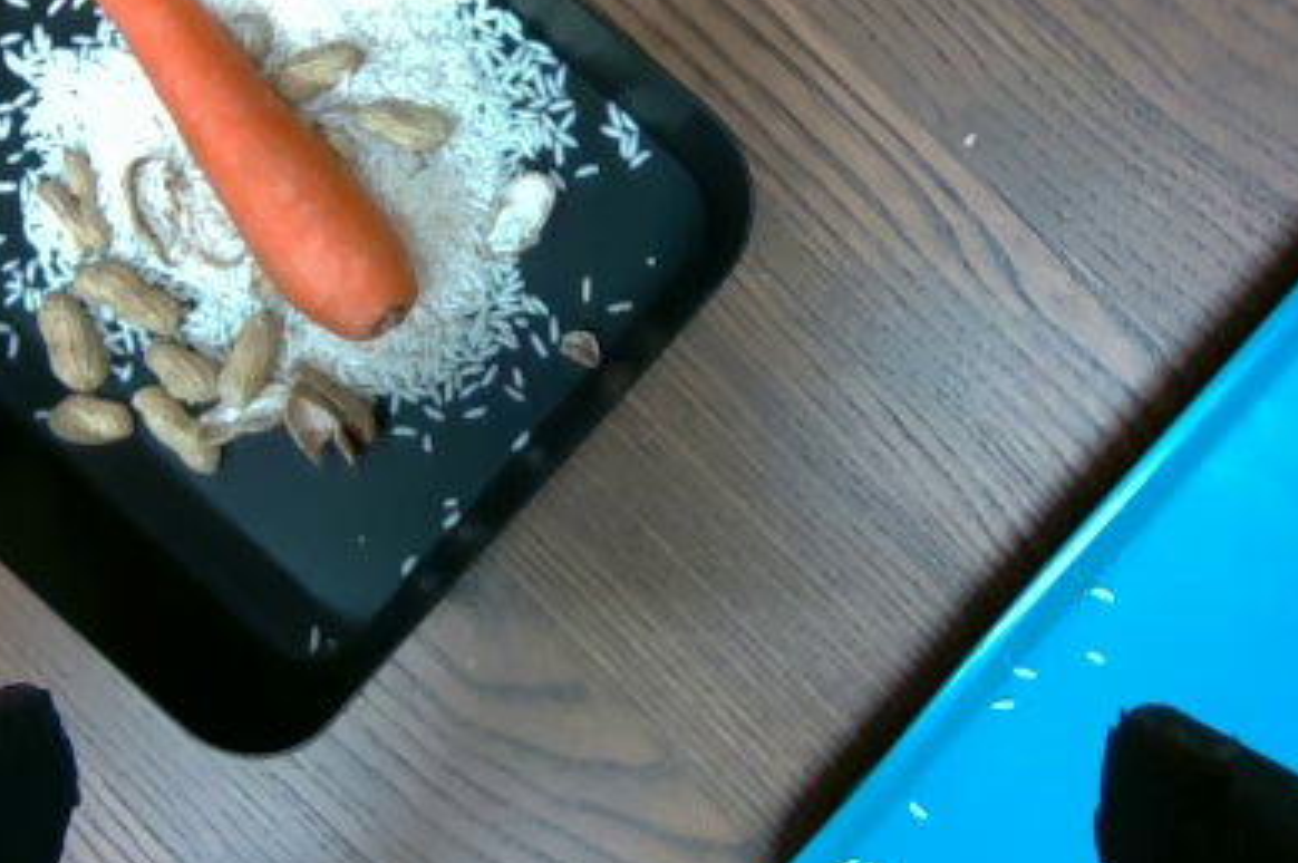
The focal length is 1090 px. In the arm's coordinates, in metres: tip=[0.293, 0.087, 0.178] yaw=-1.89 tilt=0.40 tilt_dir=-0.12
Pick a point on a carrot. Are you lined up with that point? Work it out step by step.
Carrot: pixel (239, 158)
Where the gripper would land: (647, 455)
Offset right in the image ~ -0.090 m
Offset up in the image ~ 0.069 m
Image right, in the arm's axes = (cos(yaw), sin(yaw)) = (cos(-1.89), sin(-1.89)) = (-0.314, -0.949)
Image up, in the arm's axes = (-sin(yaw), cos(yaw)) = (0.949, -0.314)
Move = offset right * image right + offset up * image up = -0.090 * (-0.314, -0.949) + 0.069 * (0.949, -0.314) = (0.094, 0.064) m
Goal = tip + move = (0.293, 0.087) + (0.094, 0.064) = (0.387, 0.151) m
Length of the move = sqrt(0.094**2 + 0.064**2) = 0.114 m
Lined up (within 0.02 m)? 0.114 >= 0.02, so no
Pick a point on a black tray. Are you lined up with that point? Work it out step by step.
Black tray: pixel (654, 212)
Where the gripper would land: (647, 455)
Offset right in the image ~ 0.000 m
Offset up in the image ~ 0.060 m
Image right, in the arm's axes = (cos(yaw), sin(yaw)) = (cos(-1.89), sin(-1.89)) = (-0.314, -0.949)
Image up, in the arm's axes = (-sin(yaw), cos(yaw)) = (0.949, -0.314)
Move = offset right * image right + offset up * image up = 0.000 * (-0.314, -0.949) + 0.060 * (0.949, -0.314) = (0.057, -0.019) m
Goal = tip + move = (0.293, 0.087) + (0.057, -0.019) = (0.350, 0.068) m
Length of the move = sqrt(0.057**2 + (-0.019)**2) = 0.060 m
Lined up (within 0.02 m)? 0.060 >= 0.02, so no
